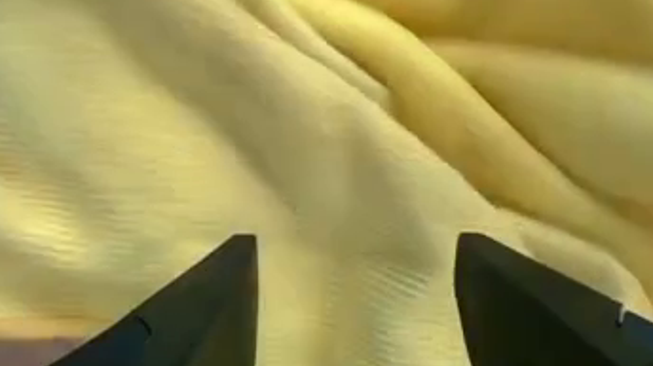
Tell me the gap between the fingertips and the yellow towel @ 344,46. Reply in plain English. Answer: The distance from the fingertips to the yellow towel @ 344,46 is 6.7 centimeters.
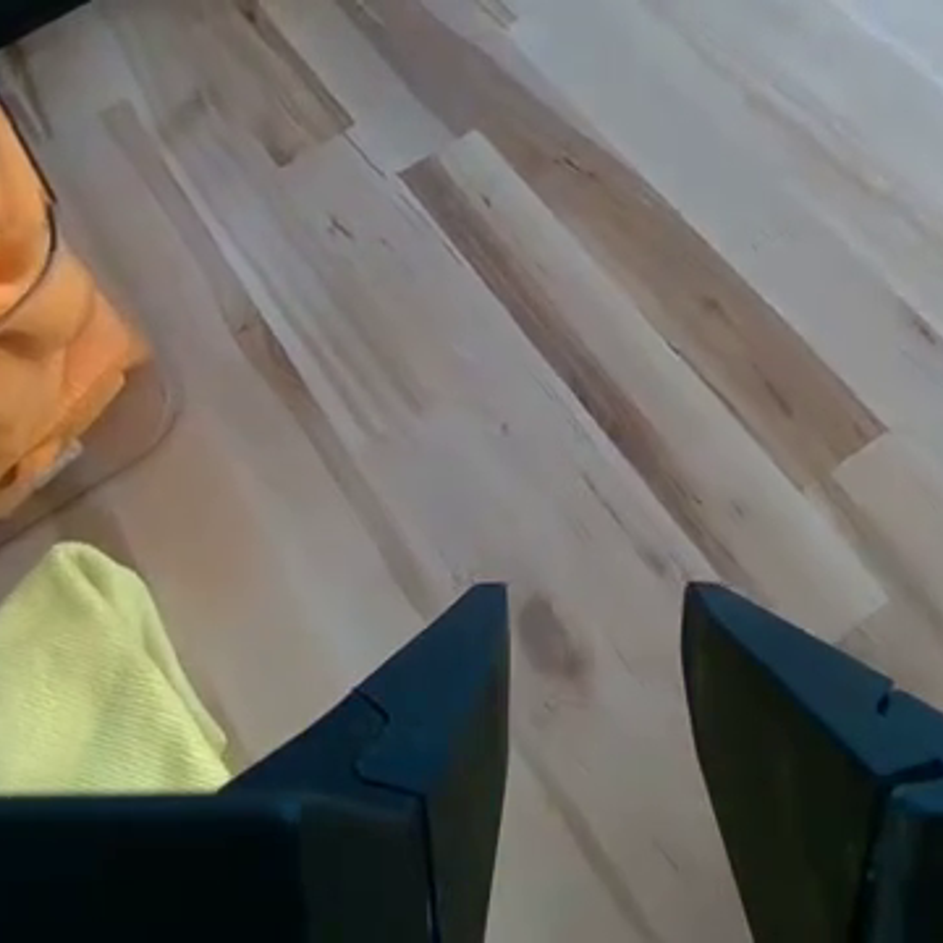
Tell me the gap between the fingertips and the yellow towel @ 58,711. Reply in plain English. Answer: The distance from the fingertips to the yellow towel @ 58,711 is 25.3 centimeters.
